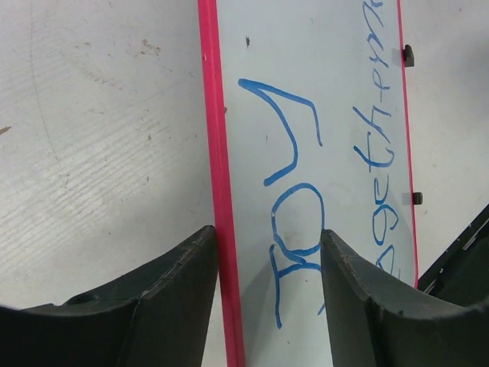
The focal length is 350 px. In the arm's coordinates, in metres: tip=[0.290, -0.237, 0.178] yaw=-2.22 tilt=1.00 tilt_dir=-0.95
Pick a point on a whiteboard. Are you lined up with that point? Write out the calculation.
Whiteboard: at (315, 168)
Going straight down, the gripper lands at: (263, 235)
Offset right in the picture ≈ 0.042 m
Offset up in the picture ≈ 0.036 m
Picture right, in the arm's axes = (cos(yaw), sin(yaw)) = (cos(-2.22), sin(-2.22)) = (-0.605, -0.797)
Picture up, in the arm's axes = (-sin(yaw), cos(yaw)) = (0.797, -0.605)
Move = offset right × picture right + offset up × picture up = 0.042 × (-0.605, -0.797) + 0.036 × (0.797, -0.605) = (0.003, -0.055) m
Goal = tip + move = (0.290, -0.237) + (0.003, -0.055) = (0.293, -0.292) m
Distance to move = √(0.003² + (-0.055)²) = 0.055 m
Lined up (within 0.02 m)? 0.055 ≥ 0.02, so no
